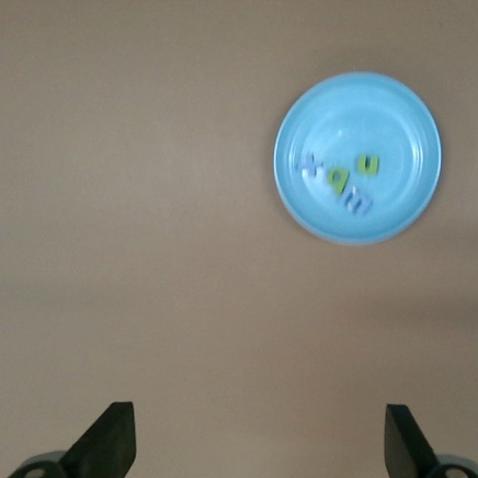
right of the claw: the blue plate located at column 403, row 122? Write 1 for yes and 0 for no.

1

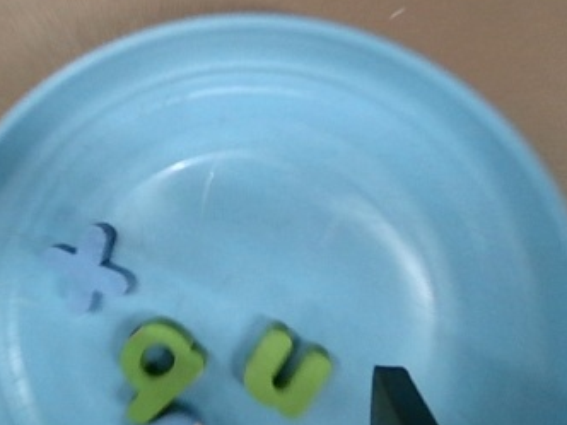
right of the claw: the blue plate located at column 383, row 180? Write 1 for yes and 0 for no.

1

